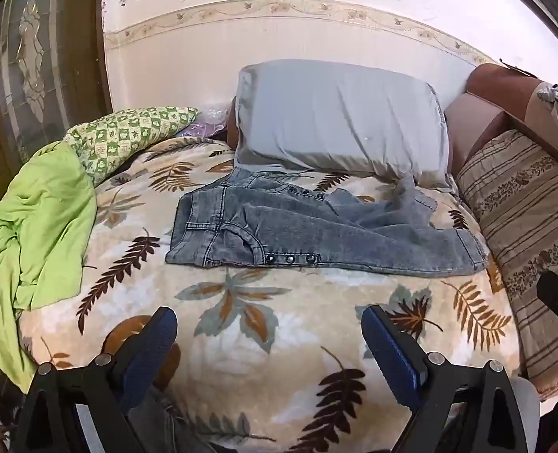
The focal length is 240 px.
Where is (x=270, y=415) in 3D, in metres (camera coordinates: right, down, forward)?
(-0.008, 0.226, 0.230)

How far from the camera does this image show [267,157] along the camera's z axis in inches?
25.25

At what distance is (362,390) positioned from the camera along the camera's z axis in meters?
0.250

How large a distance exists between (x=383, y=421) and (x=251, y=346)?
211 mm

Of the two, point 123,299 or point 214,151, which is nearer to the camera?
point 123,299

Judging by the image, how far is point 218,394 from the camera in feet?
0.801

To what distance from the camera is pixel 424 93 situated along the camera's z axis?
659 millimetres

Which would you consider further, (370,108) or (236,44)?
(236,44)

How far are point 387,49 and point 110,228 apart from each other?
1169 millimetres

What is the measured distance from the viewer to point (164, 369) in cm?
25.6

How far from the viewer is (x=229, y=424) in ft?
0.725

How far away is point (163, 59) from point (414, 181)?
113.7cm

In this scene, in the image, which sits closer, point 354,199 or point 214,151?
point 354,199

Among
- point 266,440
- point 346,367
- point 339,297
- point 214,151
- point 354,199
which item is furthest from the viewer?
point 214,151

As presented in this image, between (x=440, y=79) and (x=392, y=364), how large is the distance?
4.121ft

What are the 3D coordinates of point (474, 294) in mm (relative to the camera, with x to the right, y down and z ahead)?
(389, 126, 356)

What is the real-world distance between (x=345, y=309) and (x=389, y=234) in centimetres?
17.1

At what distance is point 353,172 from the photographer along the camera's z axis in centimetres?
66.7

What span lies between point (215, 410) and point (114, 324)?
0.198 metres

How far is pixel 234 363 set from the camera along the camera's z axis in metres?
0.275

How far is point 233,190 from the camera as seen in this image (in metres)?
0.463

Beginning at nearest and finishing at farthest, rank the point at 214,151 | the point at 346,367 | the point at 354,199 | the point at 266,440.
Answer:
1. the point at 266,440
2. the point at 346,367
3. the point at 354,199
4. the point at 214,151

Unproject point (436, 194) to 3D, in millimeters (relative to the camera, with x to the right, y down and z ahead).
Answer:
(495, -105, 650)
